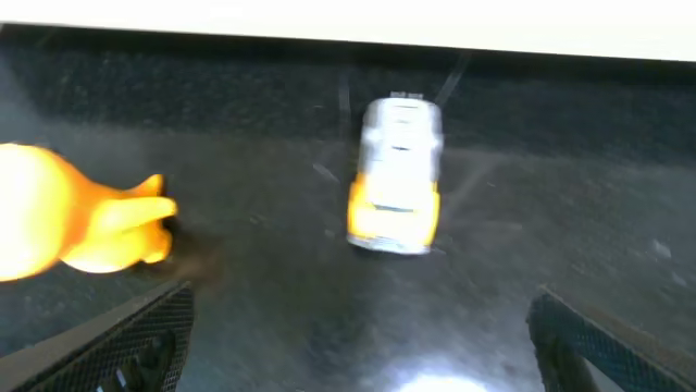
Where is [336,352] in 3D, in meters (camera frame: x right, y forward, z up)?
(-0.003, 0.259, -0.114)

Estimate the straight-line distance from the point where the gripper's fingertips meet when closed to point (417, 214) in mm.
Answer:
156

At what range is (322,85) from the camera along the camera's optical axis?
34.6 cm

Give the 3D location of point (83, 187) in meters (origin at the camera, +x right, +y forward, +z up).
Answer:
(-0.153, 0.208, 0.005)

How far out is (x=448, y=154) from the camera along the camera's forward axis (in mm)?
315

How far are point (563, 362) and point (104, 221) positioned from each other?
241 millimetres

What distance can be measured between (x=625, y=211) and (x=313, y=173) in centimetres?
26.3

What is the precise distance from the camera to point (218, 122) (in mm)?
334

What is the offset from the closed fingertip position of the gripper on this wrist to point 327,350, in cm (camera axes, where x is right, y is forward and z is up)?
(-0.9, 16.3, -7.7)

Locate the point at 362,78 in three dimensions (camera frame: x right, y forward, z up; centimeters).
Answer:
(2.2, 34.8, 11.8)

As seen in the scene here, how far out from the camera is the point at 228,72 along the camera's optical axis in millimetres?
355

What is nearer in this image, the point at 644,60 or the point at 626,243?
the point at 626,243

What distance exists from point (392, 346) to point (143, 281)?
203 millimetres

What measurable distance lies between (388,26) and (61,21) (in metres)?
0.252

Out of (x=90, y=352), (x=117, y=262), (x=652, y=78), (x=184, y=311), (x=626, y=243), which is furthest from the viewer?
(x=652, y=78)

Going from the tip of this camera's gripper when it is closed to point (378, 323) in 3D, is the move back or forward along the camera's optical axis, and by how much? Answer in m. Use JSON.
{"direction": "forward", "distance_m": 0.168}

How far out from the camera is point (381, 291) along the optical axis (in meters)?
0.274

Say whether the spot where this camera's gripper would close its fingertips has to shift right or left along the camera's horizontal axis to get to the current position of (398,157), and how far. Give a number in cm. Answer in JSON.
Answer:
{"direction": "right", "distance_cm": 3.9}

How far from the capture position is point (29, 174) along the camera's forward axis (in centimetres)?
18.3

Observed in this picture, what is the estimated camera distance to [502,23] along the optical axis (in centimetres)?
23.8

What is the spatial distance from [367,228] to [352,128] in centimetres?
11.6

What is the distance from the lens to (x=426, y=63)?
35.3 centimetres

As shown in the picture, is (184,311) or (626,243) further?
(626,243)

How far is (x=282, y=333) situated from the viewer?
10.41 inches

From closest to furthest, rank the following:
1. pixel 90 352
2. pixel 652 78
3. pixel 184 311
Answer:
pixel 90 352
pixel 184 311
pixel 652 78

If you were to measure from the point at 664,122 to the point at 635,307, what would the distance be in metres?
0.179

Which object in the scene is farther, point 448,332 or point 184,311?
point 448,332
